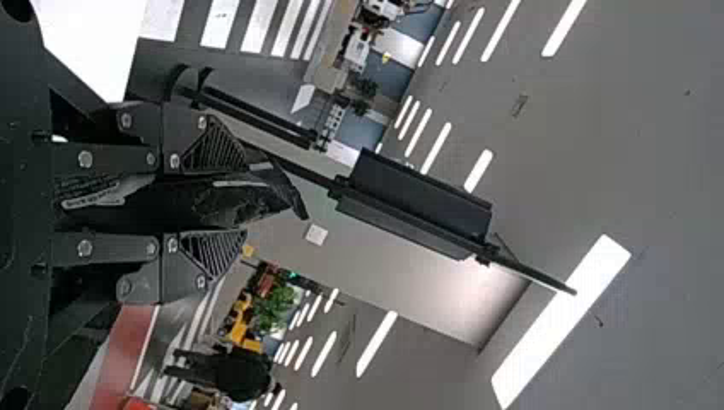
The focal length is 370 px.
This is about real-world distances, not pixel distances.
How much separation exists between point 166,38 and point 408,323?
146.52 inches

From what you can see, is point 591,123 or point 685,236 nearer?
point 685,236

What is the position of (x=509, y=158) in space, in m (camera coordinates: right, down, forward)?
(1.486, -0.456, 3.735)

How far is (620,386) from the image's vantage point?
1.70 metres

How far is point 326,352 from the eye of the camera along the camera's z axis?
690.5cm

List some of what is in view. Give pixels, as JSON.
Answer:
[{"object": "black package", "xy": [268, 197]}]

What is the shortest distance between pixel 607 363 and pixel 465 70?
609.6 centimetres

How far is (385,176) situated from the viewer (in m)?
1.68

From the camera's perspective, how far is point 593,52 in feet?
10.09

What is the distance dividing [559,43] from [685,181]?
2444 millimetres

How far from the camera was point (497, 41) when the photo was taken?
5.70m

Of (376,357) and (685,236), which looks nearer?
(685,236)

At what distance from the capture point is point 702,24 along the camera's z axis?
2.13m

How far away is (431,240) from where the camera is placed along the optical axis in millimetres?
1739

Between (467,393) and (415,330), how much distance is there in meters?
1.38

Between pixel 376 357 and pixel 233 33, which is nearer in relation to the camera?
pixel 233 33

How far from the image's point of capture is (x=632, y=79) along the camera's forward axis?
2479 millimetres

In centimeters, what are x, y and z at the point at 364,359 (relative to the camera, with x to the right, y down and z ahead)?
(2.3, 217.2, 510.6)
